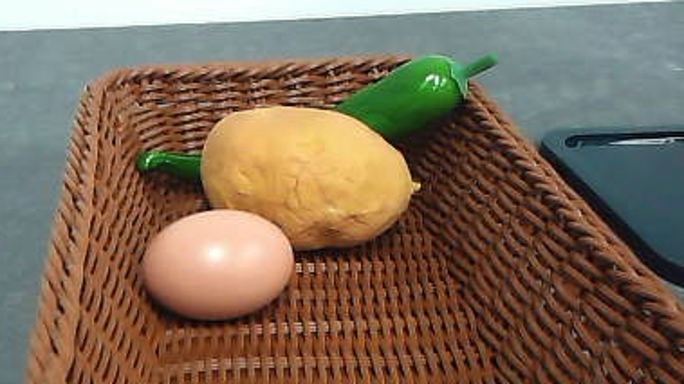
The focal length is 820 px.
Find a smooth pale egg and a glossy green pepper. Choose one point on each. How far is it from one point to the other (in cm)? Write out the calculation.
Smooth pale egg: at (219, 264), depth ≈ 31.2 cm
Glossy green pepper: at (406, 98), depth ≈ 39.3 cm
Offset in the image plane ≈ 12.0 cm
Depth offset = 39.3 - 31.2 = 8.1 cm
Distance = √(offset in the image plane² + depth offset²) = √(12.0² + 8.1²) = 14.5 cm
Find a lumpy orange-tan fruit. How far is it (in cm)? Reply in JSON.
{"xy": [307, 172], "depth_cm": 33.9}
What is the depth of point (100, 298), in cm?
28.2
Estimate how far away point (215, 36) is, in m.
0.69
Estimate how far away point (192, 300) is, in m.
0.31
